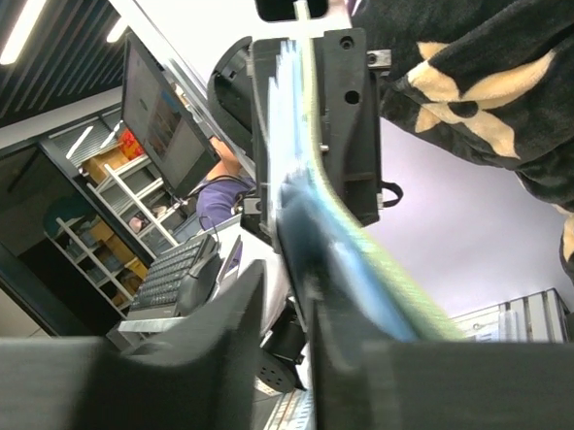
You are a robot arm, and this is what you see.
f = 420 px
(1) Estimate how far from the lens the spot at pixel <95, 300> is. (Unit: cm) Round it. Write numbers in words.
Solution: Four hundred fifty-two centimetres
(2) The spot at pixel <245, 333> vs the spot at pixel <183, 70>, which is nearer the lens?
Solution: The spot at pixel <245, 333>
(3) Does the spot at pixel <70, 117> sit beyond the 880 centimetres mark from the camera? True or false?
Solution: False
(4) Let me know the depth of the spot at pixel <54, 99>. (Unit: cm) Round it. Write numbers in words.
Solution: Four hundred twenty-nine centimetres
